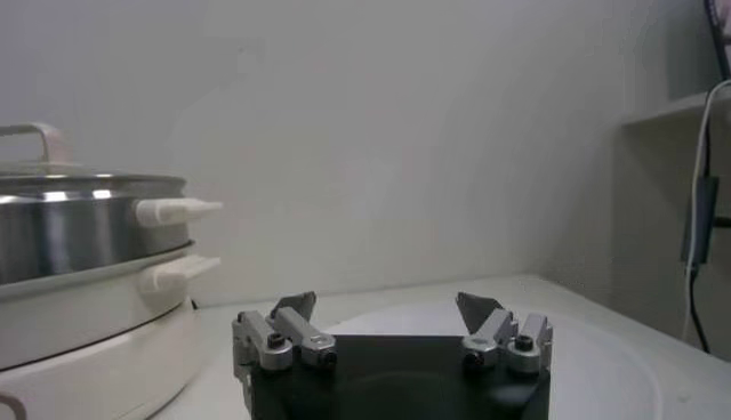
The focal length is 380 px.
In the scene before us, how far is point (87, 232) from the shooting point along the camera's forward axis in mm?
288

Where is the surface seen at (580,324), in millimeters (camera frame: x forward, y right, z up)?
(397, 225, -121)

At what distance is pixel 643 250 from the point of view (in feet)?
2.51

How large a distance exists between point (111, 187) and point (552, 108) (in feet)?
2.38

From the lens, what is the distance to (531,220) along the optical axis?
73.7cm

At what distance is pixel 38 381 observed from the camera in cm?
26.7

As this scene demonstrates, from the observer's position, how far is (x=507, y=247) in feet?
2.42

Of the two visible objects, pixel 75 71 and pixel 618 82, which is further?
pixel 618 82

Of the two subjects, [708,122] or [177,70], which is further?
[177,70]

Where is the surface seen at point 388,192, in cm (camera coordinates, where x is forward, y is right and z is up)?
(70.4, 3.6, 3.6)

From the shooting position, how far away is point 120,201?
31.0 cm

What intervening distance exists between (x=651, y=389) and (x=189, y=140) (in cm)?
71.6

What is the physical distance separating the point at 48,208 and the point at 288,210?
1.409 ft

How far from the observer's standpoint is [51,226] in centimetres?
27.1

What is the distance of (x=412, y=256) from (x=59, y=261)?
21.42 inches

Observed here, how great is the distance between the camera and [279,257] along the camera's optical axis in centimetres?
69.4

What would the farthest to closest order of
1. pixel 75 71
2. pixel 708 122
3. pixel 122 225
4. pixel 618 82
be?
pixel 618 82
pixel 75 71
pixel 708 122
pixel 122 225

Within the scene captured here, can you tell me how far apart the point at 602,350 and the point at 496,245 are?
39.5 cm

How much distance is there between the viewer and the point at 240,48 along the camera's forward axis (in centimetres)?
66.7

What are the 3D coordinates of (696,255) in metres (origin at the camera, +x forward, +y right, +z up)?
(0.508, 0.448, -0.060)

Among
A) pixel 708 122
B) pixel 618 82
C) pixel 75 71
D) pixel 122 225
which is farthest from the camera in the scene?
pixel 618 82

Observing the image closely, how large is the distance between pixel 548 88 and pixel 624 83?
15.6 cm

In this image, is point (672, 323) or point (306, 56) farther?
point (672, 323)
